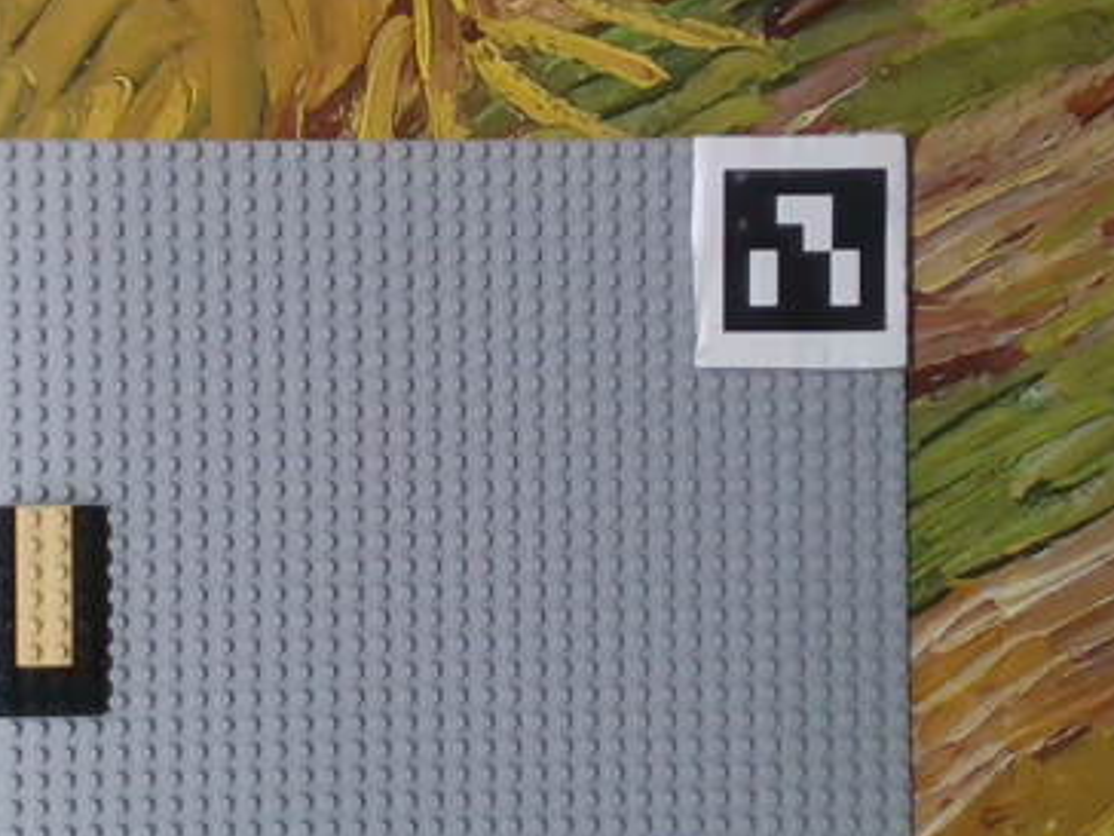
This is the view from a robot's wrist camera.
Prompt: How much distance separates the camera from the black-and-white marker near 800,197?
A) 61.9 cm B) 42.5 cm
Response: B)

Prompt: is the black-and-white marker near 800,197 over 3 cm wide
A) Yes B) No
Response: A)

